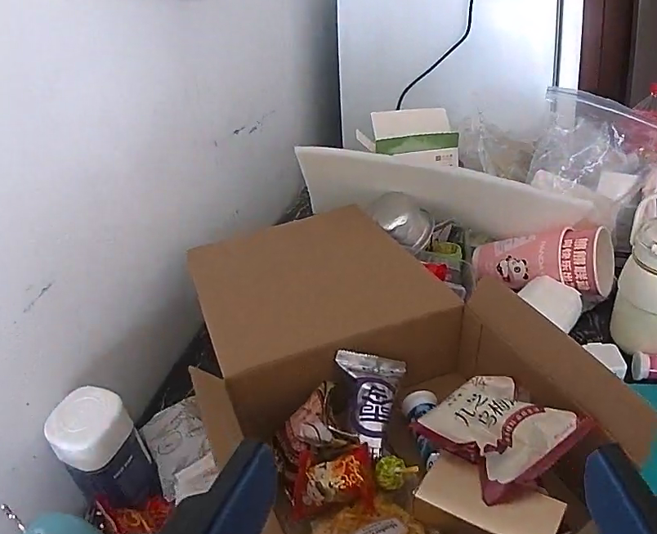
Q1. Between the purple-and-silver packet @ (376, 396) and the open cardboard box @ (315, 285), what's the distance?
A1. Somewhere around 14.1 centimeters.

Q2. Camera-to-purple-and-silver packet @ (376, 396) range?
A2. Depth: 39.7 centimeters.

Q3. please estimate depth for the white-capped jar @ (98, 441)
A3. Roughly 34.8 centimeters.

